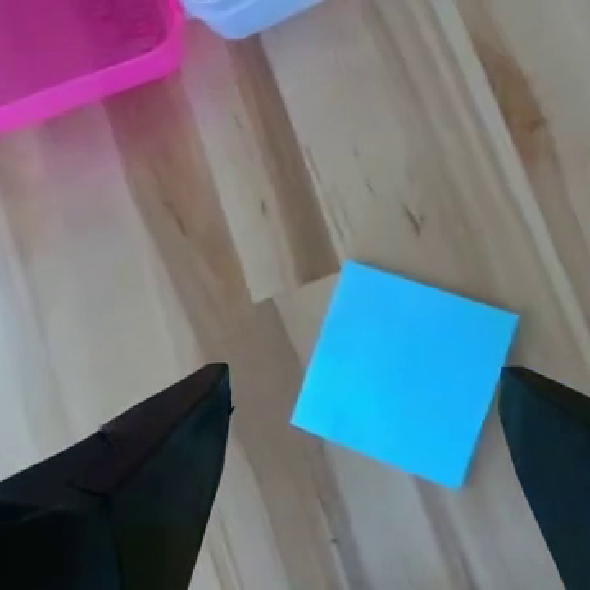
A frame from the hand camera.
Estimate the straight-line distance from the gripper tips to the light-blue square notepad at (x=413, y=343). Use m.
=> 0.119 metres.
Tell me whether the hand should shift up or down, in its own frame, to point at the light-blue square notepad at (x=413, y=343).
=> Down.
